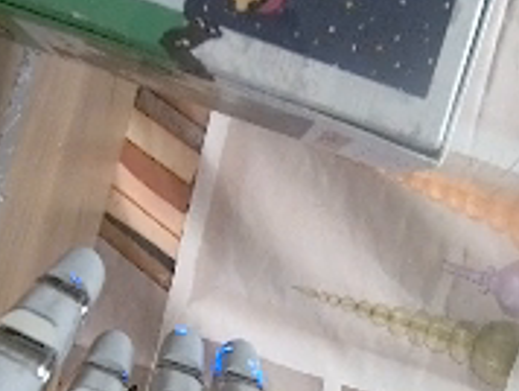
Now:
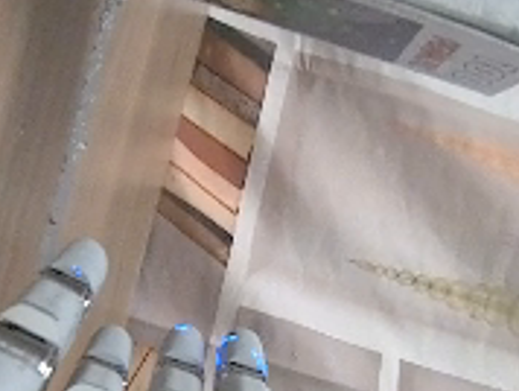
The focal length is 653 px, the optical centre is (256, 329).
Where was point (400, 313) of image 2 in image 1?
[344, 339]
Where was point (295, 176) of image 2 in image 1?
[240, 202]
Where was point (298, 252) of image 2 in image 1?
[242, 278]
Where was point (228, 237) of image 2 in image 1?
[171, 263]
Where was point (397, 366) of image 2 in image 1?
out of view
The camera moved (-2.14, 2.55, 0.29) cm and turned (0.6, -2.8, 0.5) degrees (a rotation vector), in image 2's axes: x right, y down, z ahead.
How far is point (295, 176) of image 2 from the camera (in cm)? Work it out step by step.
Match in image 1: (240, 202)
Lens distortion: small, but non-square pixels can throw off triangulation
Depth ≈ 54.8 cm
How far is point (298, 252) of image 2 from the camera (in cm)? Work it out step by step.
Match in image 1: (242, 278)
Lens distortion: small, but non-square pixels can throw off triangulation
Depth ≈ 54.9 cm
